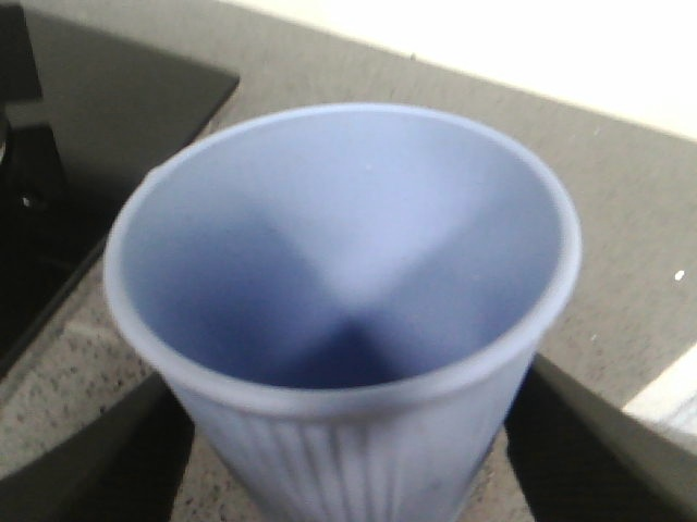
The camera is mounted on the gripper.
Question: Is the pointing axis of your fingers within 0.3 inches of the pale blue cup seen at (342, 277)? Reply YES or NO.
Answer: NO

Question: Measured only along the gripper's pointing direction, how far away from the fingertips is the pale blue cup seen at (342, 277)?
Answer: 2 centimeters

